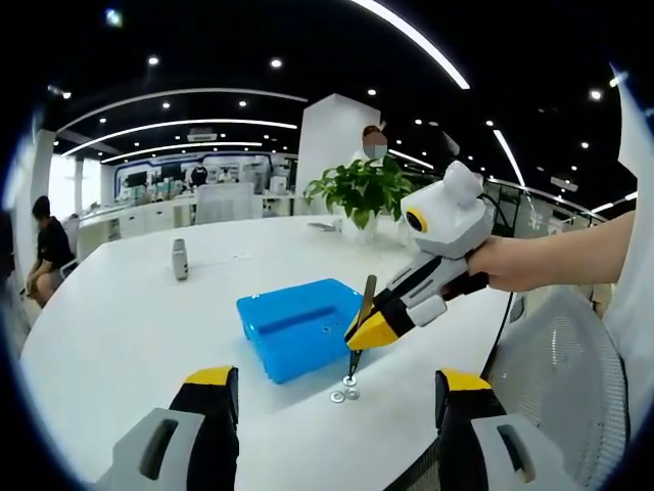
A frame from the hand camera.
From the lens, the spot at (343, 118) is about 242.0 cm away.
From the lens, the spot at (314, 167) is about 277.8 cm away.
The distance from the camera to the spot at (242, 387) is 19.6 cm.
